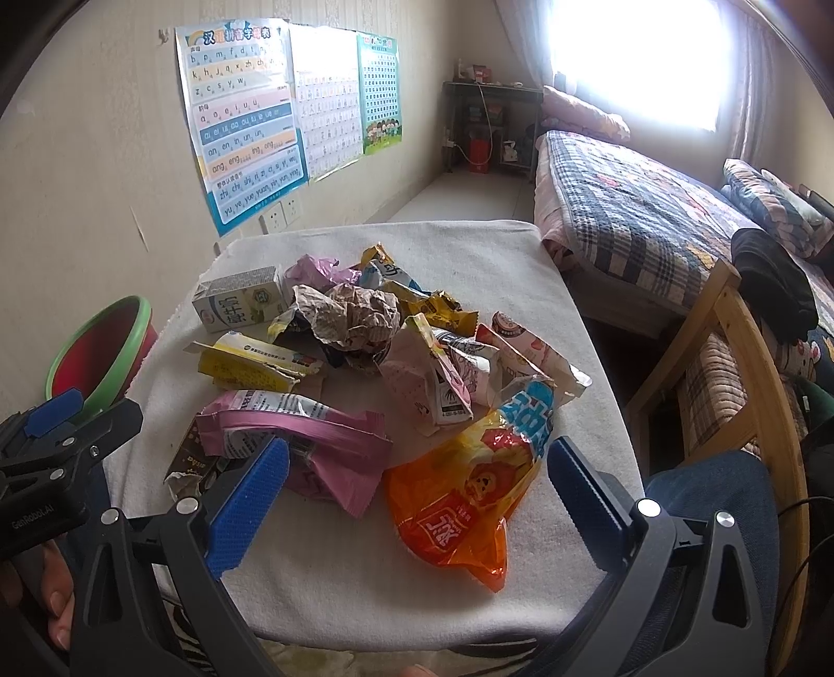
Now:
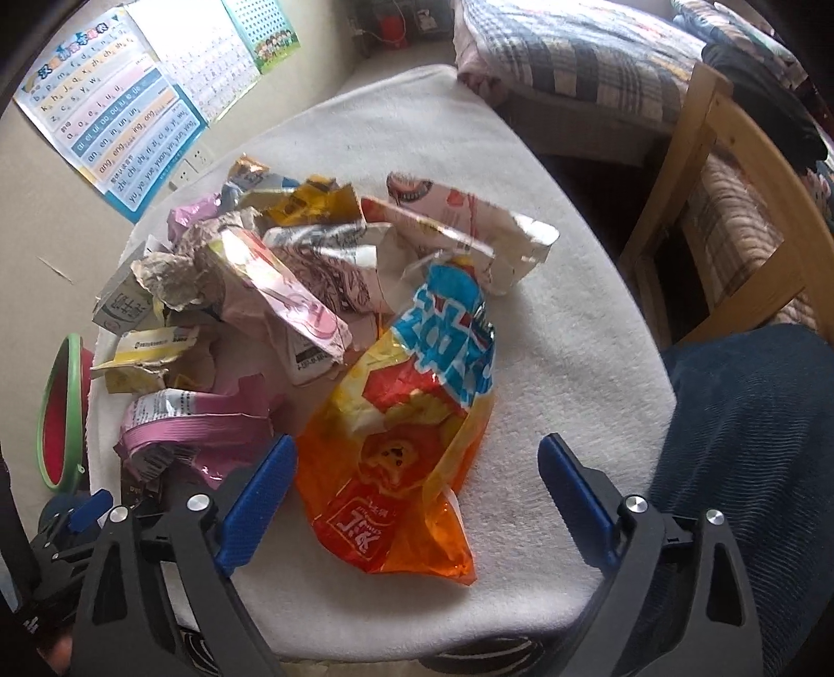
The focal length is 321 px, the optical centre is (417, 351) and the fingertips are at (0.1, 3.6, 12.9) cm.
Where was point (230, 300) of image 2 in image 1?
[392, 356]
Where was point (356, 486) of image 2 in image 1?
[449, 499]
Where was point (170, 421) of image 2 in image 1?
[300, 418]
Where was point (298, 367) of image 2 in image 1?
[442, 414]
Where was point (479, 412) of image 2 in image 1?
[536, 470]
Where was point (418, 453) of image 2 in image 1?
[497, 485]
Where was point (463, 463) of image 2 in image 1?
[514, 502]
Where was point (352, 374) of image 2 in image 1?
[472, 428]
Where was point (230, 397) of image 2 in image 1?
[358, 419]
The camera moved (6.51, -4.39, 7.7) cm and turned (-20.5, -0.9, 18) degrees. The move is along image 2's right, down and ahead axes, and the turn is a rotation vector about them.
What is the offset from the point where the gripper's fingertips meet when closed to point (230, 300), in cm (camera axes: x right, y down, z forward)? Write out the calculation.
In image 1: (392, 356)
Lens distortion: too large to triangulate
Depth ~ 13.3 cm
Right of the camera ~ -9.0 cm
Down from the camera ~ -2.4 cm
Offset = (right, down, depth) - fingertips = (-9.0, -2.4, 13.3) - (0.1, 3.6, 12.9) = (-9.1, -6.0, 0.4) cm
Is that point where the fingertips would close? no
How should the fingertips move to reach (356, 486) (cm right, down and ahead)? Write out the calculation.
In image 1: (449, 499)
Lens distortion: small
Corrected for the turn = (449, 499) rotated by (20.5, 0.9, -18) degrees = (475, 361)
Disparity in y = 361 - 486 = -125 px
Pixels from centre = 361 - 351 = 10 px
Depth = (focal length * move down - pixels from centre * move ahead) / disparity = (321 * (-4.39) - 10 * 7.7) / (-125) = (-1409.19 - 77) / (-125) = -1486.19 / (-125) = 11.9 cm
Right of the camera ~ -2.5 cm
Down from the camera ~ 5.4 cm
Offset = (right, down, depth) - fingertips = (-2.5, 5.4, 11.9) - (0.1, 3.6, 12.9) = (-2.6, 1.8, -1.0) cm
Is that point where the fingertips would close? maybe
